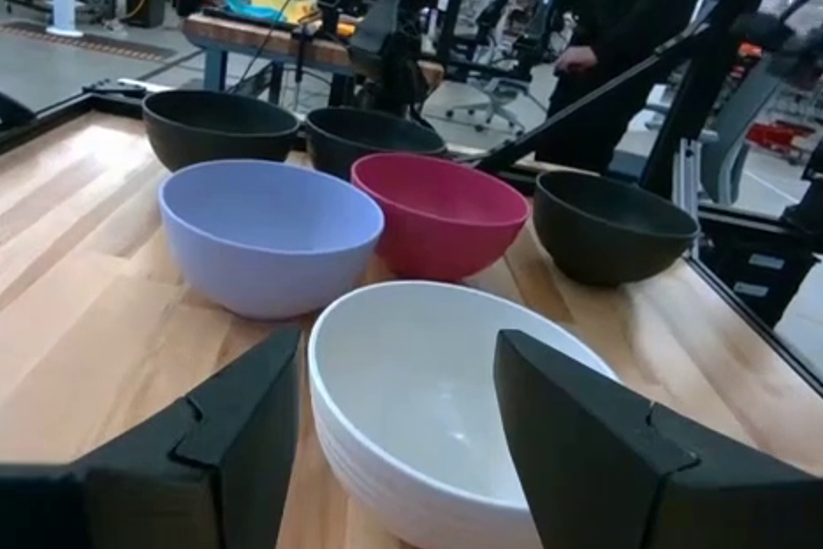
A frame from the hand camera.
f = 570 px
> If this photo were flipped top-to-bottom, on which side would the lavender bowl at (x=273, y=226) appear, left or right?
Left.
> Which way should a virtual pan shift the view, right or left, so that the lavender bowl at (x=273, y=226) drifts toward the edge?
Right.
